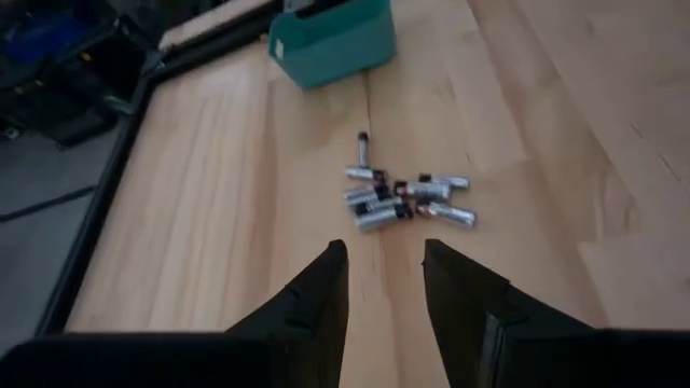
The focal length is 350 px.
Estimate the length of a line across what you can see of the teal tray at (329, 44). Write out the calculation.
Actual span ≈ 15.3 cm
Opposite edges: (272, 55), (393, 31)
Span in pixels = sqrt((393 - 272)^2 + (55 - 31)^2) = 123 px
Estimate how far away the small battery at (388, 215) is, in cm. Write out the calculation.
Actual span ≈ 4.9 cm
Opposite edges: (357, 225), (411, 209)
Span in pixels = sqrt((411 - 357)^2 + (225 - 209)^2) = 56 px
Depth = focal length * actual span / span in pixels = 350 * 4.9 / 56 = 30.6 cm
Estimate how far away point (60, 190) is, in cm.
231.0
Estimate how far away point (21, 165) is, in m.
2.75
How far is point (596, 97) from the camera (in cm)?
29.3
